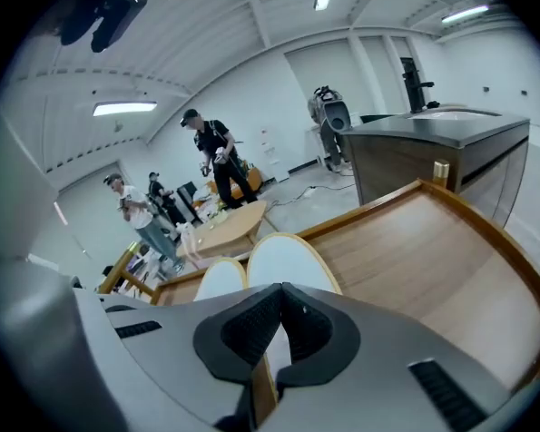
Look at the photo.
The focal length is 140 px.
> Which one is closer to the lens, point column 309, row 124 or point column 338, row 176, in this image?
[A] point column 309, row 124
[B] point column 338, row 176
[B] point column 338, row 176
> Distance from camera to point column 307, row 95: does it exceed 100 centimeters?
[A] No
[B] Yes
[B] Yes
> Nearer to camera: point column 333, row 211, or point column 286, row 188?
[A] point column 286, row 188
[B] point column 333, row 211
[B] point column 333, row 211
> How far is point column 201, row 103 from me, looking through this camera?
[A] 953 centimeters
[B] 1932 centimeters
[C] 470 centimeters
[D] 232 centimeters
[D] 232 centimeters
